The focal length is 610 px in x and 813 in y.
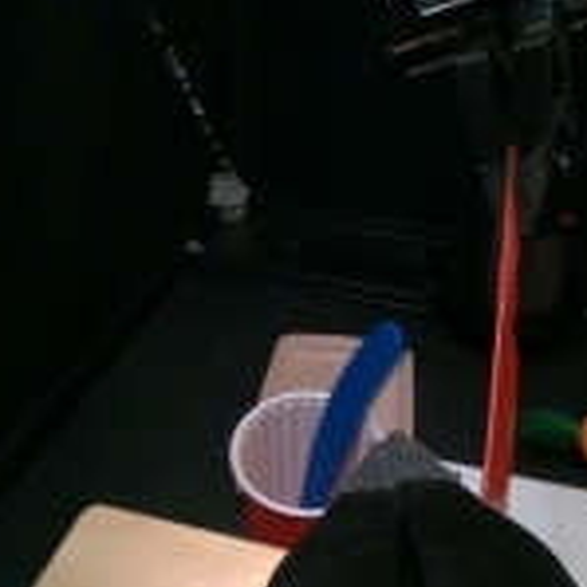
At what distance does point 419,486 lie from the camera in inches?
4.39

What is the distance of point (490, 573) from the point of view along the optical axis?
0.079 metres

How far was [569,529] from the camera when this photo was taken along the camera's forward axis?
1.227 ft

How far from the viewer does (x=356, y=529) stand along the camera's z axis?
97 millimetres

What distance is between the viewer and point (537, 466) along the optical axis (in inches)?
16.61

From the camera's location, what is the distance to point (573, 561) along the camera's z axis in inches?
14.00

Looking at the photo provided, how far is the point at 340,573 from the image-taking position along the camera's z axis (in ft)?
0.277
